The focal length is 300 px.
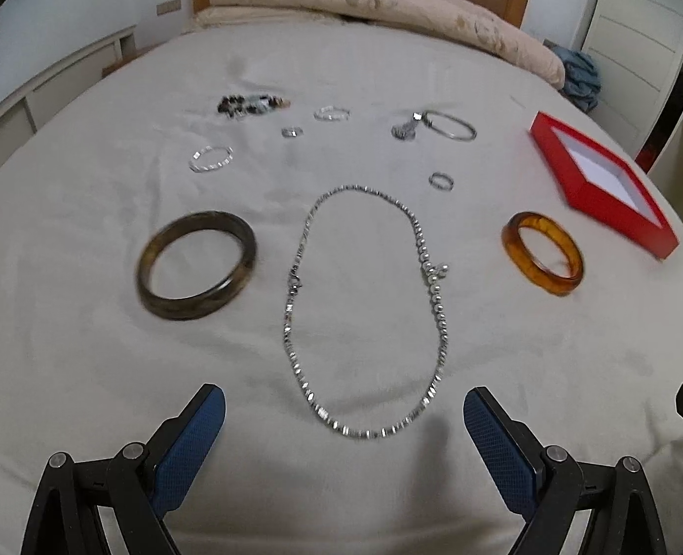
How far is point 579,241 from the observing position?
0.21m

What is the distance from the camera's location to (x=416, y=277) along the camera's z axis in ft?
0.54

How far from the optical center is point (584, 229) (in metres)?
0.22

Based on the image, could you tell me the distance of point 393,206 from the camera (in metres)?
0.20

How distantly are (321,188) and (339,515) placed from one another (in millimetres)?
189

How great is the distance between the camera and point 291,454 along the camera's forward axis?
10.5 cm

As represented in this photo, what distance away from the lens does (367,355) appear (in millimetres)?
134

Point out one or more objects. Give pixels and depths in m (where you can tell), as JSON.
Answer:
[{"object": "charm", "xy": [448, 124], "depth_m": 0.301}, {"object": "silver chain necklace", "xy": [361, 306]}, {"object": "bead bracelet", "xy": [251, 104]}, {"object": "dark brown bangle", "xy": [196, 265]}, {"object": "amber bangle", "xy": [543, 252]}]

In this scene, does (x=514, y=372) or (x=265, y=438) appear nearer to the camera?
(x=265, y=438)

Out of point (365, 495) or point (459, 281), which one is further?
point (459, 281)

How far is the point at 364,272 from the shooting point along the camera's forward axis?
162 mm

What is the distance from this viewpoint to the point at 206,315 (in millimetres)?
138

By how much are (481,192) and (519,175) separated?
0.08m

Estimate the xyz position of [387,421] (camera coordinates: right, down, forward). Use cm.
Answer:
(1.9, 6.0, 11.7)

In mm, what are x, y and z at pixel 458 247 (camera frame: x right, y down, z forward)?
(73, -19, 180)

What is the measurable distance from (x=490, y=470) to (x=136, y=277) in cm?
18.8

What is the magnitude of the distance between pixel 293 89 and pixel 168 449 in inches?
15.17

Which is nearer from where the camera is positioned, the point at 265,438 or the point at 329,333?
the point at 265,438
